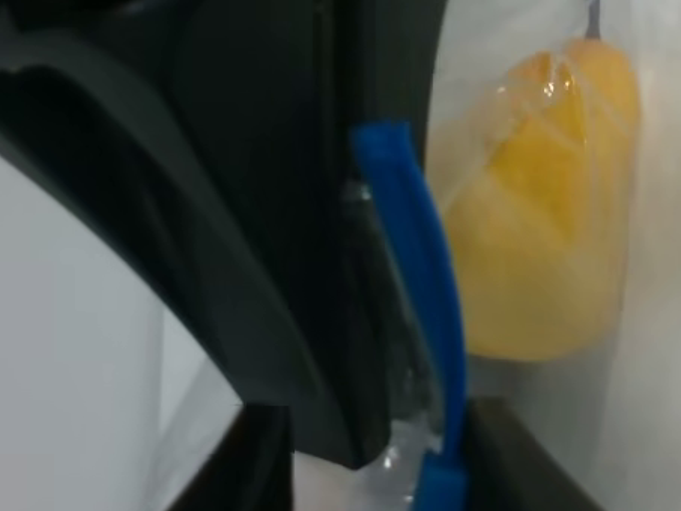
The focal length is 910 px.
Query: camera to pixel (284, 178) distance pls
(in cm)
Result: approx. 9.1 centimetres
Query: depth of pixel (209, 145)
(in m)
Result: approx. 0.082 metres
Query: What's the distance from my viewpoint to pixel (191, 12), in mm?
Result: approx. 75 millimetres
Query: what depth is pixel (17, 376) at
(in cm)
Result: approx. 45.6 centimetres
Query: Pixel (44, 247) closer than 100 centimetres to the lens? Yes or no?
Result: yes
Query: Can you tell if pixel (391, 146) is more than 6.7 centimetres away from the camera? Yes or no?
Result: yes
